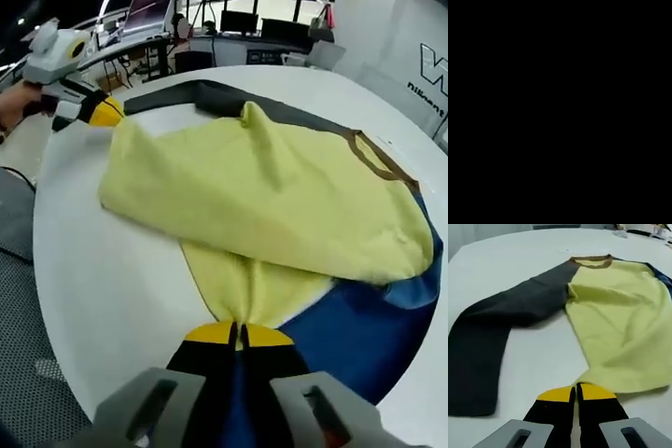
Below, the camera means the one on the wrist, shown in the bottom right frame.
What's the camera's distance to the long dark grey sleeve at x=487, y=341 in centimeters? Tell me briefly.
Looks like 18.2 cm.
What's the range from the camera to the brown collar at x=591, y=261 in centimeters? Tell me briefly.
Looks like 36.4 cm.
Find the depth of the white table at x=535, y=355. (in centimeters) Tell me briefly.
17.4 cm.
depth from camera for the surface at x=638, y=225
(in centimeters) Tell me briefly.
109.5 cm from the camera.
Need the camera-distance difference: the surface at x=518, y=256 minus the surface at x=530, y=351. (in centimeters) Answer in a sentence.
My estimate is 23.3 cm.
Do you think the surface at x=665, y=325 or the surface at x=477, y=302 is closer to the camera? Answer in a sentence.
The surface at x=665, y=325 is in front.
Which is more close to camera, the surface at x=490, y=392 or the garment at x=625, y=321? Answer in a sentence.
The closer one is the surface at x=490, y=392.
